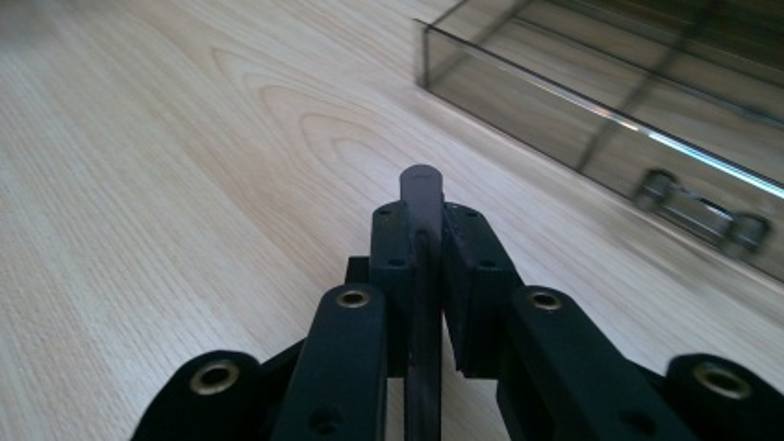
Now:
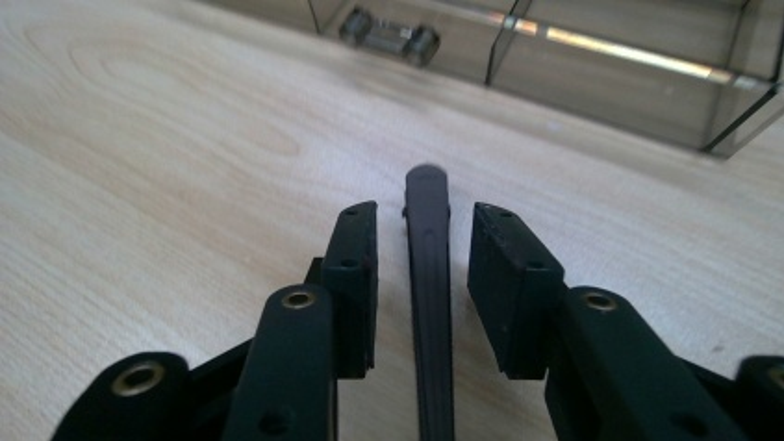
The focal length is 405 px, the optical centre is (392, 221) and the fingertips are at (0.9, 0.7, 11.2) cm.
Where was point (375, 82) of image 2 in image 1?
[645, 247]
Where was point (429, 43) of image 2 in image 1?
[757, 234]
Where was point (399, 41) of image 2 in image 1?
[713, 220]
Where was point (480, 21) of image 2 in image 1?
out of view
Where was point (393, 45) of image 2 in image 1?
[707, 223]
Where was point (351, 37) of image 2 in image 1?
[648, 200]
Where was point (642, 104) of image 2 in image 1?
out of view
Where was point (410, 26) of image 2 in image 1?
[729, 209]
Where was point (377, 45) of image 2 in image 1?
[683, 217]
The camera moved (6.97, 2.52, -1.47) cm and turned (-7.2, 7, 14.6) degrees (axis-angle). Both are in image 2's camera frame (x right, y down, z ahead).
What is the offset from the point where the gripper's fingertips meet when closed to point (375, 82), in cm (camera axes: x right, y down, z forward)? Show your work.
In image 1: (645, 247)
Lens distortion: small
Without the rotation = (645, 247) rotated by (7.2, -7, -14.6) degrees = (575, 141)
Parallax in x = 575 - 375 = 200 px
Pixels from centre = 575 - 392 = 183 px
Depth = (focal length * move right - pixels from centre * move ahead) / parallax = (405 * 6.97 - 183 * (-1.47)) / 200 = (2822.85 - (-269.01)) / 200 = 3091.86 / 200 = 15.5 cm
Right of the camera = (x - centre x) * depth / focal length = (375 - 392) * 15.5 / 405 = -0.7 cm
Down from the camera = (y - centre y) * depth / focal length = (82 - 221) * 15.5 / 405 = -5.3 cm
Offset = (right, down, depth) - fingertips = (-0.7, -5.3, 15.5) - (0.9, 0.7, 11.2) = (-1.6, -6.0, 4.3) cm
Between the fingers? no
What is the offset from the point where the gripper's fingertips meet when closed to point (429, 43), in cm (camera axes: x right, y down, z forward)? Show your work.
In image 1: (757, 234)
Lens distortion: small
Without the rotation = (757, 234) rotated by (7.2, -7, -14.6) degrees = (668, 105)
Parallax in x = 668 - 429 = 239 px
Pixels from centre = 668 - 392 = 276 px
Depth = (focal length * move right - pixels from centre * move ahead) / parallax = (405 * 6.97 - 276 * (-1.47)) / 239 = (2822.85 - (-405.72)) / 239 = 3228.57 / 239 = 13.5 cm
Right of the camera = (x - centre x) * depth / focal length = (429 - 392) * 13.5 / 405 = 1.2 cm
Down from the camera = (y - centre y) * depth / focal length = (43 - 221) * 13.5 / 405 = -5.9 cm
Offset = (right, down, depth) - fingertips = (1.2, -5.9, 13.5) - (0.9, 0.7, 11.2) = (0.3, -6.6, 2.3) cm
Between the fingers? no
